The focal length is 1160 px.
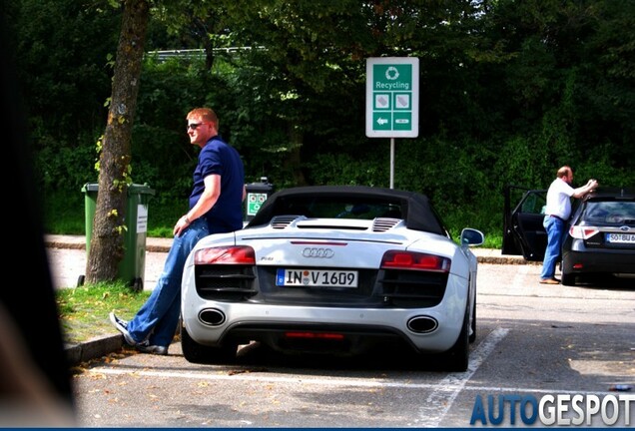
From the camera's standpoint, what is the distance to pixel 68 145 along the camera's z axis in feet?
96.2

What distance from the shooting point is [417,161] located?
27.8 metres

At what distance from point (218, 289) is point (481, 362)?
2149 mm

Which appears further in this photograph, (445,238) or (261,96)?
(261,96)

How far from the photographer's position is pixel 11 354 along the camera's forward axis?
2.97 metres

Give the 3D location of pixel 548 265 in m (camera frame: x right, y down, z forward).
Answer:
(3.54, 0.77, 17.86)

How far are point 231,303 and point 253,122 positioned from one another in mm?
20352

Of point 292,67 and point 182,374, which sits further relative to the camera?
point 292,67

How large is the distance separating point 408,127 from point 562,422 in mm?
10403

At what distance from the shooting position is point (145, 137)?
28219 mm

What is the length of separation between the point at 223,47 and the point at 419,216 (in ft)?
70.6

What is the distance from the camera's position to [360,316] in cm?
782

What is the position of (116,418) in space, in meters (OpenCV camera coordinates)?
(-1.07, 1.08, 6.21)

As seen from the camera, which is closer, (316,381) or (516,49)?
(316,381)

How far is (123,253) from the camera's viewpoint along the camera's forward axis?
481 inches

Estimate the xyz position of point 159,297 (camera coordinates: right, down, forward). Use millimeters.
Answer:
(-1214, 632, 8938)

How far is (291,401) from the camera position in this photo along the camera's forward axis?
22.6ft

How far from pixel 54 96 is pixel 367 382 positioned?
2219cm

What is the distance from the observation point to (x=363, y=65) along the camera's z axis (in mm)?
27734

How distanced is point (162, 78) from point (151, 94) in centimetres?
103

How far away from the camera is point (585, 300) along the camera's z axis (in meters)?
15.2
